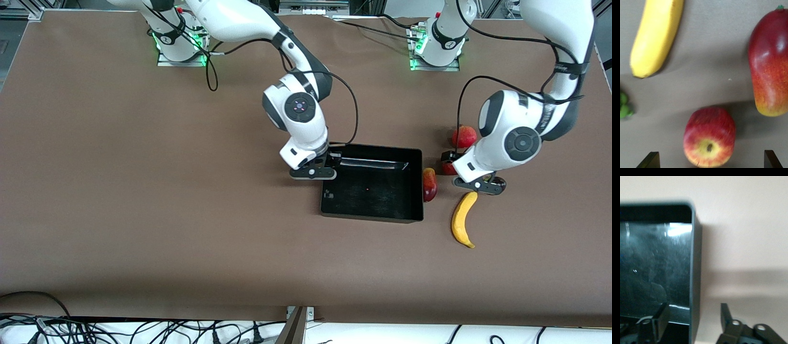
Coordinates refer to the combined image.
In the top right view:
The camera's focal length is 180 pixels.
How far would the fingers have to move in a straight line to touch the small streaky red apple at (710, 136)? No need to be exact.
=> 37 mm
